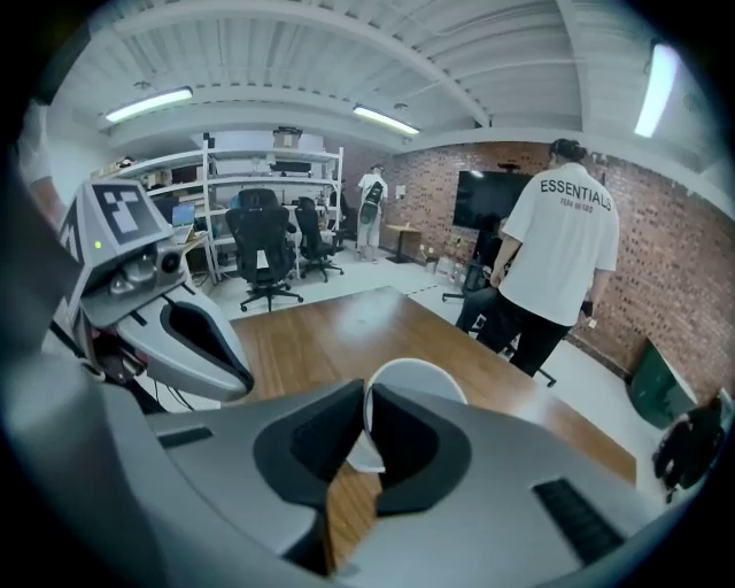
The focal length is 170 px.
1. In this image, which is closer: pixel (x=383, y=284) or pixel (x=401, y=182)?
Pixel (x=383, y=284) is closer to the camera.
2. Find the depth of pixel (x=465, y=255). Measure in metres. A rough figure will do.
That's 2.3 metres.
3. What depth would a depth sensor at the camera report for pixel (x=227, y=247) in metres? A rough figure will do.
Looks like 2.6 metres.
4. Depth estimate for pixel (x=410, y=210), please. Measure in metres. A rough figure will do.
About 3.5 metres from the camera.
5. Let me know the depth of pixel (x=405, y=178). Measure in metres. A rough figure will do.
Maybe 3.4 metres.
